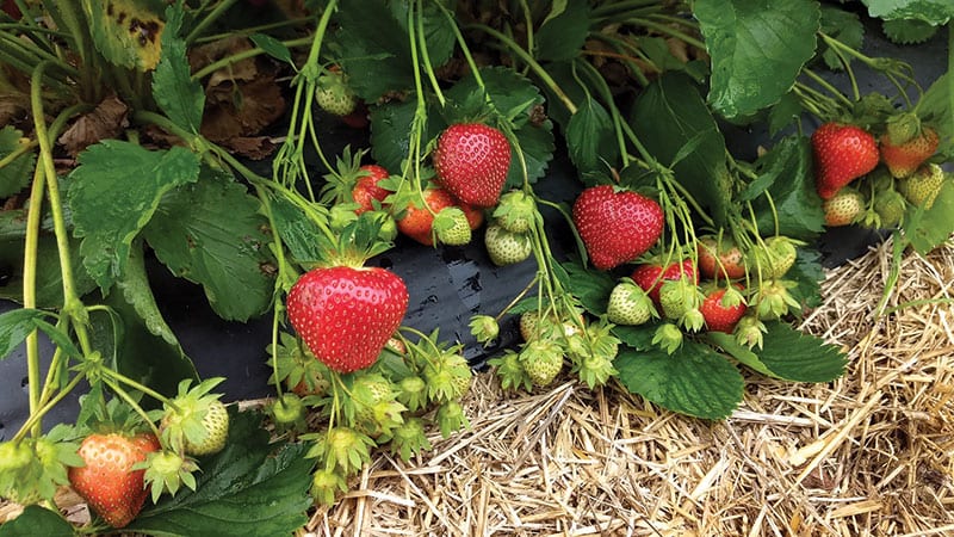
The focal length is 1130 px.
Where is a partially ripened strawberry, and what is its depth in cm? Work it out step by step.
Location: (347, 313)
Endpoints: (291, 322), (407, 303)
Size in pixels = √((407 - 291)² + (322 - 303)²) = 118 px
Physical size ≈ 3.9 cm
Distance = focal length · physical size / size in pixels = 1130 · 3.9 / 118 = 37.3 cm
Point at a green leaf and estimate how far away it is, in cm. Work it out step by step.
Location: (216, 244)
Endpoints: (183, 186), (258, 314)
Size in pixels = √((258 - 183)² + (314 - 186)²) = 148 px
Physical size ≈ 5.5 cm
Distance = focal length · physical size / size in pixels = 1130 · 5.5 / 148 = 42.0 cm
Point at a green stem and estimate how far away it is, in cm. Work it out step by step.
Location: (530, 63)
Endpoints: (471, 24), (575, 106)
Size in pixels = √((575 - 471)² + (106 - 24)²) = 132 px
Physical size ≈ 6.0 cm
Distance = focal length · physical size / size in pixels = 1130 · 6.0 / 132 = 51.4 cm
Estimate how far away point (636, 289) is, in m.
0.468
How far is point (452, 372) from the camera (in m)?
0.414
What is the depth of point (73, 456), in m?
0.345
